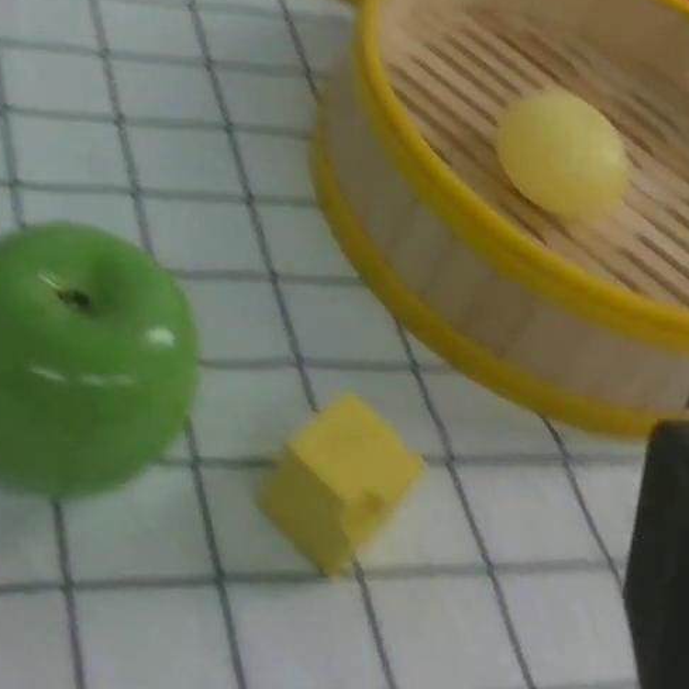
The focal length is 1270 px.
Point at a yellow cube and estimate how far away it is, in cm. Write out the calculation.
Pixel: (348, 468)
Endpoints: (286, 535), (390, 430)
Size in the image = sqrt((390 - 286)^2 + (535 - 430)^2) = 148 px
Real size ≈ 4.8 cm
Depth = focal length * real size / size in the image = 1270 * 4.8 / 148 = 41.2 cm
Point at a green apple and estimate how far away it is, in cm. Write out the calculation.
Pixel: (66, 327)
Endpoints: (27, 490), (104, 232)
Size in the image = sqrt((104 - 27)^2 + (490 - 232)^2) = 269 px
Real size ≈ 8.0 cm
Depth = focal length * real size / size in the image = 1270 * 8.0 / 269 = 37.8 cm
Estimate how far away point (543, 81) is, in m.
0.599
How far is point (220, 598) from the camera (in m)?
0.396
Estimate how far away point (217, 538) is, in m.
0.410
